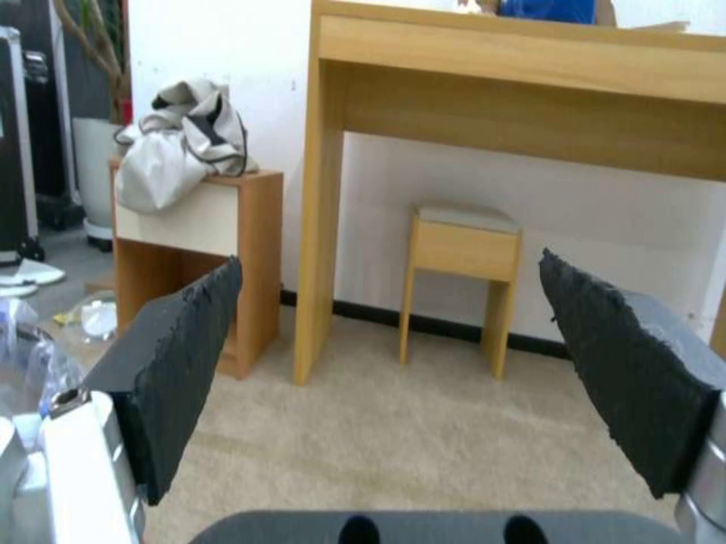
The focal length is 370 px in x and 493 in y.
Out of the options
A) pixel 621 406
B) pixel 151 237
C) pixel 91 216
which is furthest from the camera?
pixel 91 216

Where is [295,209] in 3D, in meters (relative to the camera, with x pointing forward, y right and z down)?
(1.524, -0.282, -0.203)

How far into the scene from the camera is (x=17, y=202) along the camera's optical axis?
1.580 metres

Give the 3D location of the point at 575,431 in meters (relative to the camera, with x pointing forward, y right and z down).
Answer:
(1.043, 0.604, 0.333)

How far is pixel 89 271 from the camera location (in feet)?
5.348

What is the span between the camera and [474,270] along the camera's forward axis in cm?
117.9

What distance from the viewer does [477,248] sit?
1163 mm

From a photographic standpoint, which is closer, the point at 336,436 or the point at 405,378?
the point at 336,436

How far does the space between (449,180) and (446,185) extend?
0.73 inches

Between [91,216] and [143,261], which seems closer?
[143,261]

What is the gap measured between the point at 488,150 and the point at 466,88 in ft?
0.573

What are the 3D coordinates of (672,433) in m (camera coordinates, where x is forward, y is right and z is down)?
(0.078, 0.066, 0.025)

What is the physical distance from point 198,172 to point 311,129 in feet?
0.991

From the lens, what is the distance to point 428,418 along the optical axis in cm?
102.0

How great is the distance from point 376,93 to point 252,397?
2.822 ft

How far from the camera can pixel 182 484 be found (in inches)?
29.56

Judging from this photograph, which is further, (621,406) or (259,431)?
(259,431)

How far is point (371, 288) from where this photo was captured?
1.515 m

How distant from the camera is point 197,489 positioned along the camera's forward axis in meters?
0.745

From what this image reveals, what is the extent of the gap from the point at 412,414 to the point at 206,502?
0.544 meters

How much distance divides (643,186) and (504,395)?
2.544 ft

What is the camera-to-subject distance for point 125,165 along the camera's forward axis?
0.915 meters

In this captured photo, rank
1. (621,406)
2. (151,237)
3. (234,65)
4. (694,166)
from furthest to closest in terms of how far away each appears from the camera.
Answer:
(234,65)
(694,166)
(151,237)
(621,406)
